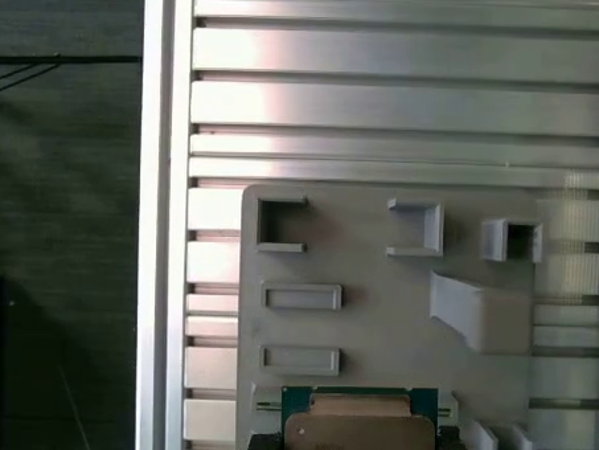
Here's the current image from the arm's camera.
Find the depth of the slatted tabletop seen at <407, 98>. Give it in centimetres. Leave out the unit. 39.2
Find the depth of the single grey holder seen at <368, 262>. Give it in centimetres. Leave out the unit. 38.4
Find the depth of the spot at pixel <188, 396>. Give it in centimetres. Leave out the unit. 39.9
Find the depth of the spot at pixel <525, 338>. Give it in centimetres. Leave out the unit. 24.0
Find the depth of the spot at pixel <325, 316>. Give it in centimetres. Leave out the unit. 38.4
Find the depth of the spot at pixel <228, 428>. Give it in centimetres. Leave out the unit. 39.4
